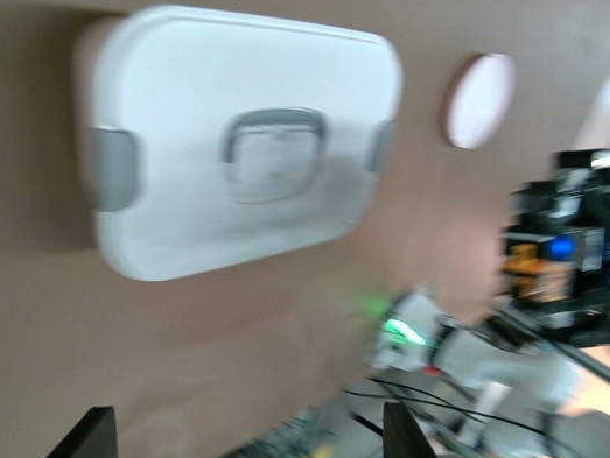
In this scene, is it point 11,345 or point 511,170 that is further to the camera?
point 511,170

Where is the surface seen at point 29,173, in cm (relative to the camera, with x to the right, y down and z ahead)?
(-27.9, -5.7, 44.2)

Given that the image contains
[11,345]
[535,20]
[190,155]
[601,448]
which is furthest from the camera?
[535,20]

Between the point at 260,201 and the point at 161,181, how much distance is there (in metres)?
0.11

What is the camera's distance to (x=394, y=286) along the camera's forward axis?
107.0cm

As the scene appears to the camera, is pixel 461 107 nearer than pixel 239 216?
No

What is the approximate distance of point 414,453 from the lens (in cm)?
11.6

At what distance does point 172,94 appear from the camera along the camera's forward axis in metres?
0.34

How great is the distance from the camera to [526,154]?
122.0 centimetres

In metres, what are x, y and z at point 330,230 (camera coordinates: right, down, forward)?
(0.030, 0.002, 0.549)

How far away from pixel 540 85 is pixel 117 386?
3.580 ft

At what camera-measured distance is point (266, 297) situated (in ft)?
2.56

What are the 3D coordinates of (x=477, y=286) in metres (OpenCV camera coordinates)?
(0.539, 0.180, 1.438)

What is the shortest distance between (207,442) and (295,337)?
268mm

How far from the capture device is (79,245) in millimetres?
511

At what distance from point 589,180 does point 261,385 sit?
69.7cm

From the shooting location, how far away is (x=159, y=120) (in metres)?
0.35

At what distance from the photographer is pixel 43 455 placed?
2.007 ft

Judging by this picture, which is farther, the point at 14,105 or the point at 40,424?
the point at 40,424

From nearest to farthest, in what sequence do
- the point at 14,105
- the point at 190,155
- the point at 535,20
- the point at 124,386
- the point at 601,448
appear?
1. the point at 190,155
2. the point at 14,105
3. the point at 124,386
4. the point at 601,448
5. the point at 535,20

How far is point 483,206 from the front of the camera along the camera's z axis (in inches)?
46.97

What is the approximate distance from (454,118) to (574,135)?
2.365ft

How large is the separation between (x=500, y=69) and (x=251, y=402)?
82.2 centimetres
